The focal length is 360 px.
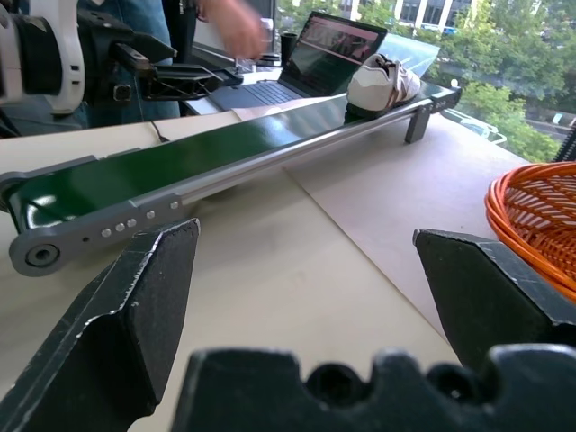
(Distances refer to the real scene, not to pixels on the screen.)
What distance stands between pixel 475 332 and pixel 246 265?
24.8 centimetres

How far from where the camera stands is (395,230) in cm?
35.2

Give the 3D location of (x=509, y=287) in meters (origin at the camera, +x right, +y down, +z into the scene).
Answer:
(0.042, 0.013, 0.066)

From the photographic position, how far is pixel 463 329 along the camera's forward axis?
79 mm

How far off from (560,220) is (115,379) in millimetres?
408

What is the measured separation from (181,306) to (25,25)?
0.816 feet

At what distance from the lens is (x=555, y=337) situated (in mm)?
58

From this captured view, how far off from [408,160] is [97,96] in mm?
369

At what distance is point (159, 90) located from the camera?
0.28 meters

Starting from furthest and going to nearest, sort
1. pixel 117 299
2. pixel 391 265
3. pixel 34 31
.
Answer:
pixel 391 265 → pixel 34 31 → pixel 117 299

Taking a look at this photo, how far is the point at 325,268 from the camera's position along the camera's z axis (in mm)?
314

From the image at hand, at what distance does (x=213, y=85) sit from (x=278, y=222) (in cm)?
14.7

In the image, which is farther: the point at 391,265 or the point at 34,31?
the point at 391,265

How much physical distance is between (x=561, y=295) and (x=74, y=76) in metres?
0.29

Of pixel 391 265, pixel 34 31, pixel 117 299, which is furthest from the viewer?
pixel 391 265

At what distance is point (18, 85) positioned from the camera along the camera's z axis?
232mm

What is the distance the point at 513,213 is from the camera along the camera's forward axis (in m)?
0.34

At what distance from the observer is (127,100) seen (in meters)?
0.29

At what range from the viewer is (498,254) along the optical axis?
7.3 centimetres

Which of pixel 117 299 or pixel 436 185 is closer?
pixel 117 299

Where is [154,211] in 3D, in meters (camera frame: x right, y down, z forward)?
(-0.096, -0.005, 0.262)

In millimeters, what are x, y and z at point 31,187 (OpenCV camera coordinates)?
(-187, -22, 259)

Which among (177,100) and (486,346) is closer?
(486,346)
